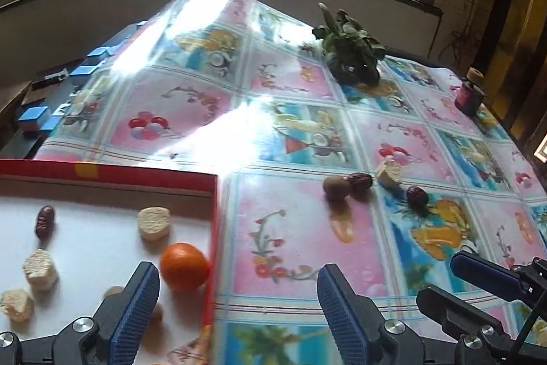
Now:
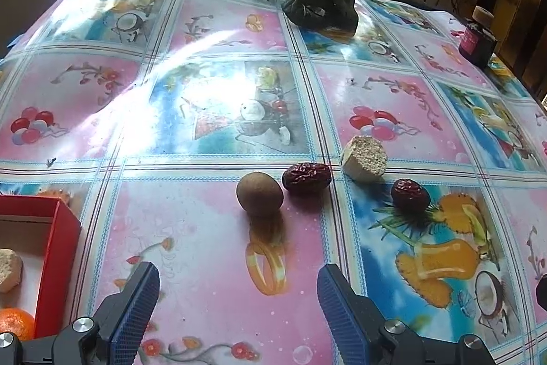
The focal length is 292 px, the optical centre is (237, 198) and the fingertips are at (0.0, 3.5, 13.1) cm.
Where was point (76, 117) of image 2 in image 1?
[187, 126]
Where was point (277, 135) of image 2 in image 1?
[337, 156]
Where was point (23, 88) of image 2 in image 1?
[136, 95]
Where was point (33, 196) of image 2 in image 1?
[188, 173]
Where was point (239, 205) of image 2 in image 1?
[323, 194]
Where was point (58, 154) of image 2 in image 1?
[178, 151]
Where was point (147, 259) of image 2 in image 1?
[270, 221]
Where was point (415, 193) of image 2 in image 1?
[421, 195]
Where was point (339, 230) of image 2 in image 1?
[378, 212]
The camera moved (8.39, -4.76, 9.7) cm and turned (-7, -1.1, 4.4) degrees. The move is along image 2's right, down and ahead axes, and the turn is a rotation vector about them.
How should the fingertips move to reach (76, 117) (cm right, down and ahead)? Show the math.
In image 1: (187, 126)
Lens distortion: too large to triangulate
Depth ≈ 22.3 cm
Right of the camera ≈ -14.3 cm
Down from the camera ≈ -7.2 cm
Offset = (right, down, depth) - fingertips = (-14.3, -7.2, 22.3) - (0.0, 3.5, 13.1) = (-14.3, -10.7, 9.2) cm
Is that point where the fingertips would close? no
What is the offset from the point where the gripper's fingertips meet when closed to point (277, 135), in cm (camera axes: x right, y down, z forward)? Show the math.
In image 1: (337, 156)
Lens distortion: too large to triangulate
Depth ≈ 20.3 cm
Right of the camera ≈ 2.9 cm
Down from the camera ≈ -4.5 cm
Offset = (right, down, depth) - fingertips = (2.9, -4.5, 20.3) - (0.0, 3.5, 13.1) = (2.9, -8.0, 7.2) cm
Is that point where the fingertips would close? no
